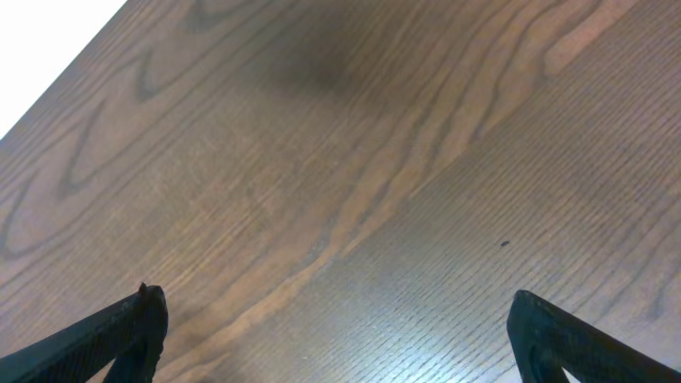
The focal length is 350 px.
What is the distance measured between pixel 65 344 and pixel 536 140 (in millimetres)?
300

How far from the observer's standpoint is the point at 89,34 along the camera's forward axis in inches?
14.53

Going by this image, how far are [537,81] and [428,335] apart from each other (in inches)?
8.74

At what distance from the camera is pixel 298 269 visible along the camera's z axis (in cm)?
30.6

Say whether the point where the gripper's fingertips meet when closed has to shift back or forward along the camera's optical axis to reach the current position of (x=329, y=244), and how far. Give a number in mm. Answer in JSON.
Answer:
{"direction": "forward", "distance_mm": 207}

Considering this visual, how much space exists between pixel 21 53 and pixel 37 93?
4.3cm

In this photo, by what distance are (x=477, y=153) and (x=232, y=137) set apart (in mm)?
219

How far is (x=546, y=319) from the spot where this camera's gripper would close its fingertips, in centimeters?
5.1

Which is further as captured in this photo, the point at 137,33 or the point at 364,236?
the point at 137,33

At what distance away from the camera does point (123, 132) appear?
0.355 meters

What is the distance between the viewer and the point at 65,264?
1.185 feet

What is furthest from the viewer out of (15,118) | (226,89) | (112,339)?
(15,118)

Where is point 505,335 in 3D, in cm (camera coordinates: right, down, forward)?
(13.2, 11.4, 26.8)

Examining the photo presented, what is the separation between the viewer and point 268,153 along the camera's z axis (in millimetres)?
318

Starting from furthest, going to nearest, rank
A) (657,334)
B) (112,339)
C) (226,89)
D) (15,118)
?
(15,118) > (226,89) > (657,334) > (112,339)

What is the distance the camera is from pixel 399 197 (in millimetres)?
291

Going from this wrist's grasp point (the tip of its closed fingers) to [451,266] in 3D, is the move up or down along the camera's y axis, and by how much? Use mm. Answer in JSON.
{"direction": "down", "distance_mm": 27}

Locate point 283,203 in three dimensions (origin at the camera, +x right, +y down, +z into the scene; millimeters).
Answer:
(-49, 12, 312)

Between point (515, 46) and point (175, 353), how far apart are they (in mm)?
409

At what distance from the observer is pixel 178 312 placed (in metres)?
0.330

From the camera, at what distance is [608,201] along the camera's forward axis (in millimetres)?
257

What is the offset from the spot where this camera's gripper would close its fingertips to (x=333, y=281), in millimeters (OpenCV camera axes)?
(-3, 44, 204)

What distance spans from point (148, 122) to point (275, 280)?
8.09 inches

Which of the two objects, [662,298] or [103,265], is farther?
[103,265]

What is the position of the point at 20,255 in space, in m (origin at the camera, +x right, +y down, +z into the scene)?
(-0.346, 0.072, 0.374)

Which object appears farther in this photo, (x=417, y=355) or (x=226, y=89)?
(x=226, y=89)

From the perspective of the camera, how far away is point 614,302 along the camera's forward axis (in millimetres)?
253
